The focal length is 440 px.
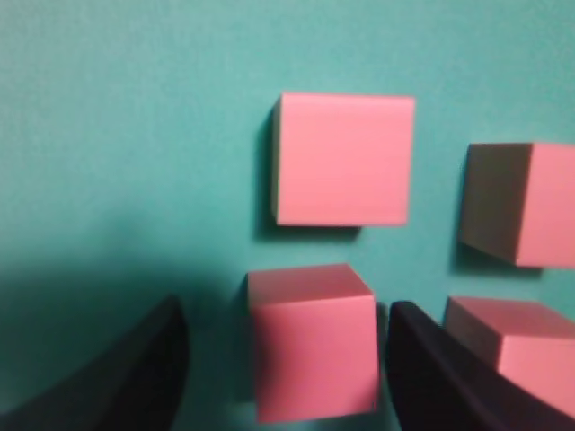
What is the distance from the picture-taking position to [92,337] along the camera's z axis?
0.131 metres

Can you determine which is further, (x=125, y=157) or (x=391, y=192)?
(x=125, y=157)

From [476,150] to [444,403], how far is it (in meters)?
0.073

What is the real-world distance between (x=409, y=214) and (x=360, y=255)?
2.0 centimetres

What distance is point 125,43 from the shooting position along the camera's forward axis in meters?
0.122

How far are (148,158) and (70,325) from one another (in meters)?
0.054

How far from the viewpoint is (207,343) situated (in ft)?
0.440

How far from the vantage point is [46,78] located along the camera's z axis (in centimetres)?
12.2

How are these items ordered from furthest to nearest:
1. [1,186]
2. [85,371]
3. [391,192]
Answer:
[1,186] → [391,192] → [85,371]

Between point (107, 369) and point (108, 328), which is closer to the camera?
point (107, 369)

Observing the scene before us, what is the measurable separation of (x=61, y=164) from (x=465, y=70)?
0.119m

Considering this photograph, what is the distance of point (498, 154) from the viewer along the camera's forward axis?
0.118 metres

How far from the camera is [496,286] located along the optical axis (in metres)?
0.140

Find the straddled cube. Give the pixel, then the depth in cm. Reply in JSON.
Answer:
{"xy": [343, 159], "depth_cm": 10.2}

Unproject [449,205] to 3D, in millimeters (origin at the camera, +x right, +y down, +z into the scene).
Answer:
(49, 2, 135)

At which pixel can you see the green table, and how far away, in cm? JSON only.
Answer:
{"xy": [127, 135], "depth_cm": 12.5}

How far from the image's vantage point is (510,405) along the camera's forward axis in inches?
2.82

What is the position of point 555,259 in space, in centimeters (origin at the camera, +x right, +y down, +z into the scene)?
(6.6, 1.5, 10.9)

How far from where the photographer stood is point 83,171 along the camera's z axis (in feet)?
0.411
